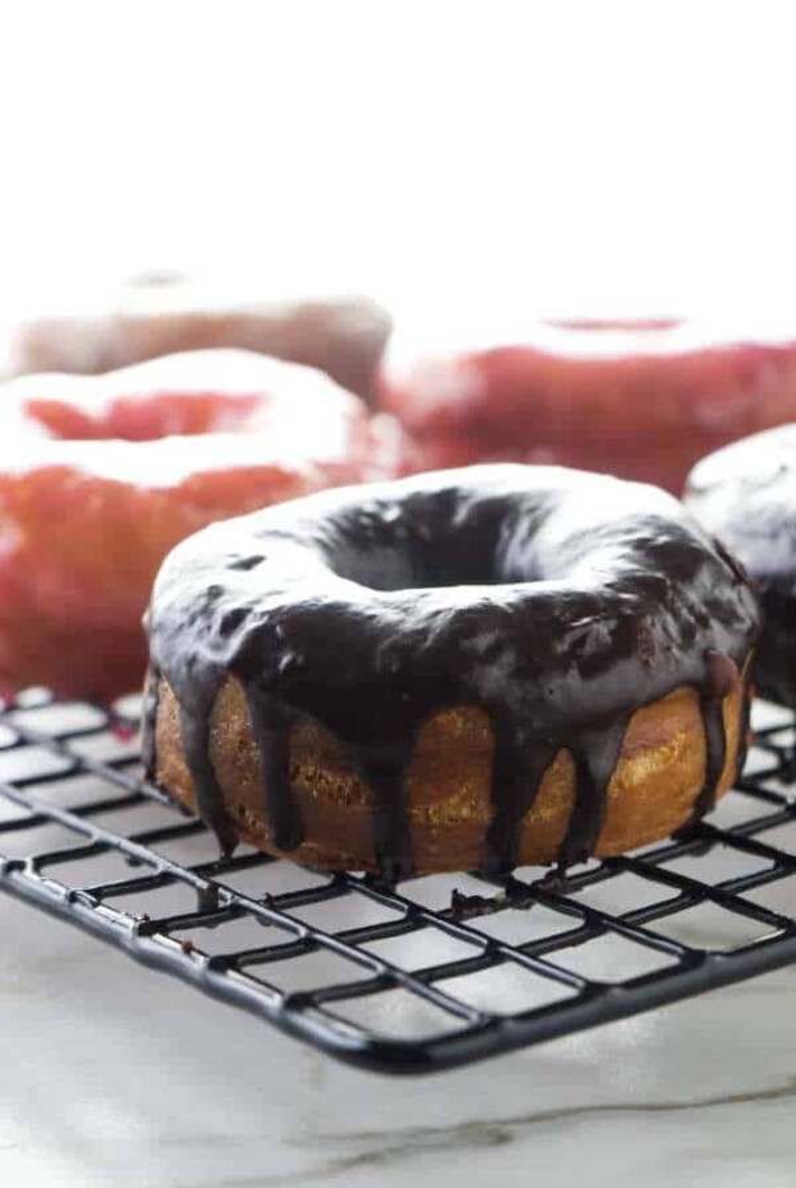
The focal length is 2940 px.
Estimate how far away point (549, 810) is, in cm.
40.7
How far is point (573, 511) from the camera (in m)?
0.439
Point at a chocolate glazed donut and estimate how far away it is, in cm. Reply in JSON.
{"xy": [447, 641], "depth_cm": 40.0}
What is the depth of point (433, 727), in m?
0.401
